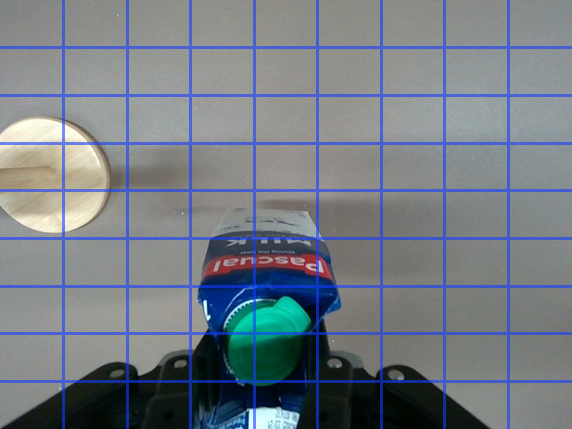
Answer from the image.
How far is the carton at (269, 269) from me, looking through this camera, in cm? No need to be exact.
approximately 14 cm
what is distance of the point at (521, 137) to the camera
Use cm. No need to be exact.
approximately 38 cm
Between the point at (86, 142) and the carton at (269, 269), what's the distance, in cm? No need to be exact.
approximately 31 cm
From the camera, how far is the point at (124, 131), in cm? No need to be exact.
approximately 36 cm
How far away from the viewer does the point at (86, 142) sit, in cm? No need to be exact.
approximately 36 cm
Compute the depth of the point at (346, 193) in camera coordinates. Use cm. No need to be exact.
approximately 38 cm
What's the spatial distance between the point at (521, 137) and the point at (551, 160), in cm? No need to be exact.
approximately 4 cm
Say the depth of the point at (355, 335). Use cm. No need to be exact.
approximately 41 cm
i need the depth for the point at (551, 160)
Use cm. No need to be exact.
approximately 39 cm
